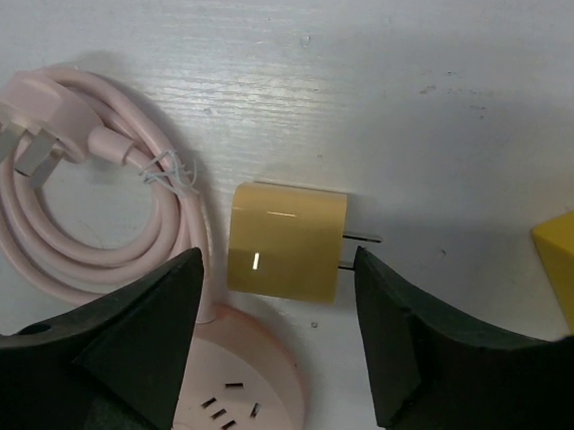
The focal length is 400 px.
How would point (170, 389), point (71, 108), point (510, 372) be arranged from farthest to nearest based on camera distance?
point (71, 108), point (170, 389), point (510, 372)

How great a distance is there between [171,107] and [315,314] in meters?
0.109

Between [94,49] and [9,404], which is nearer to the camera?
[9,404]

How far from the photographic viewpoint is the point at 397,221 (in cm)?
16.3

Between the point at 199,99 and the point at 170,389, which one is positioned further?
the point at 199,99

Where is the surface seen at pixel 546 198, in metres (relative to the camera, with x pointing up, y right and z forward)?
(0.006, 0.102, 0.152)

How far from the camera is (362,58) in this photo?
15.1 cm

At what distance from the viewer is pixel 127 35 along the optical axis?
0.162 m

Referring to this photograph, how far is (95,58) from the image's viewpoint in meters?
0.166

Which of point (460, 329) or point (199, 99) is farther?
point (199, 99)

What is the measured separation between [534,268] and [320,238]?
9.2cm

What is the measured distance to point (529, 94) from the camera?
14.5cm

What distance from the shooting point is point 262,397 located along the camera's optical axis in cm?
15.7

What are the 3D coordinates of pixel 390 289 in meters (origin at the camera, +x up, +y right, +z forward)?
(-0.019, 0.027, 0.103)

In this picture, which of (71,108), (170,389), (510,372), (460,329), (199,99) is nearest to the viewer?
(510,372)

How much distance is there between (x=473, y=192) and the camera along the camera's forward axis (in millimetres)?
156

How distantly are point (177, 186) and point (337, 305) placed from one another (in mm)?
85

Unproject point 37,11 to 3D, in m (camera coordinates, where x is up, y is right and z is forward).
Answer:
(0.086, -0.106, 0.165)

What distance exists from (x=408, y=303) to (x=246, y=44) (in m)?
0.118

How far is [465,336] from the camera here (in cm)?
7.2

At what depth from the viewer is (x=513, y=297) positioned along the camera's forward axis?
16.2 cm

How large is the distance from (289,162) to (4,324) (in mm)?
171
